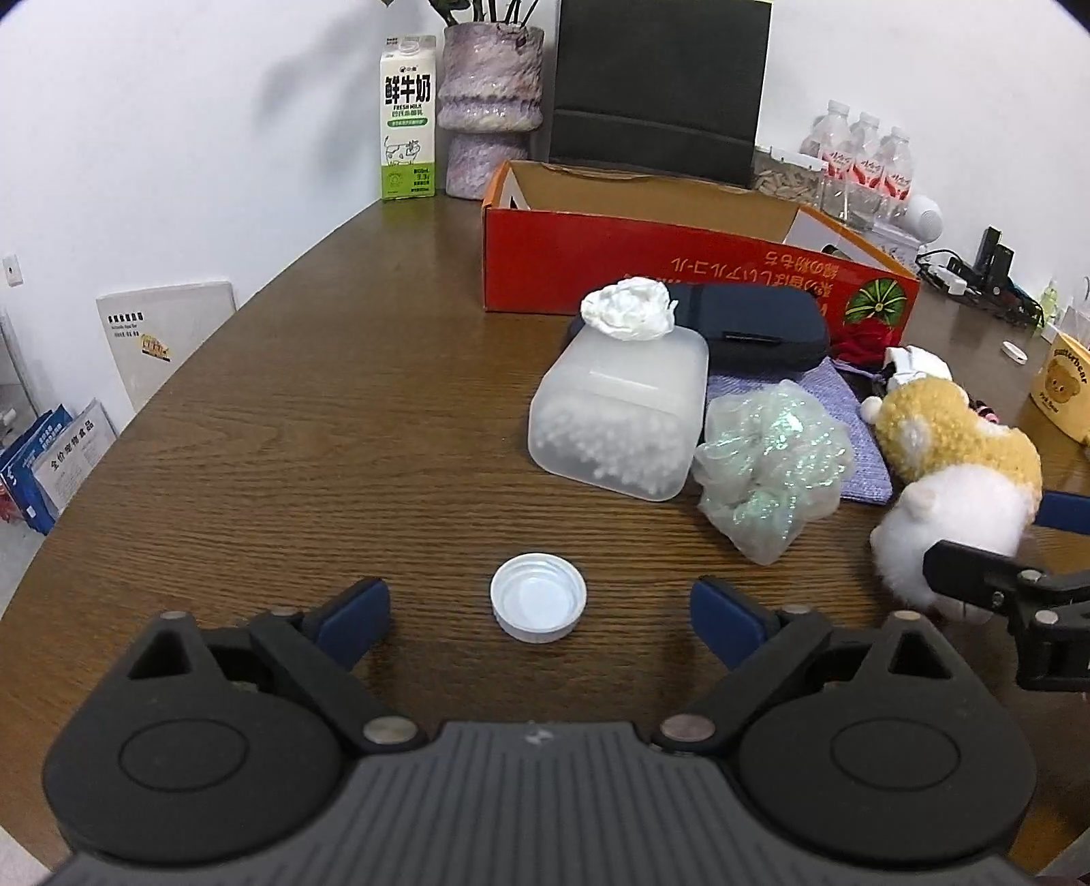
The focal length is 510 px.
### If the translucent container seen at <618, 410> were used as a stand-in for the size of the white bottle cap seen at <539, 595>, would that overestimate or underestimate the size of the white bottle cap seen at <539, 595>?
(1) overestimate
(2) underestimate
1

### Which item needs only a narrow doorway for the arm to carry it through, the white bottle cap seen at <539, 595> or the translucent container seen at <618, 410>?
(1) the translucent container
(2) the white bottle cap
2

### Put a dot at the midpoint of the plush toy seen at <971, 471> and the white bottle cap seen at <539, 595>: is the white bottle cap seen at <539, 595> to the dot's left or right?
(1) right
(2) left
2

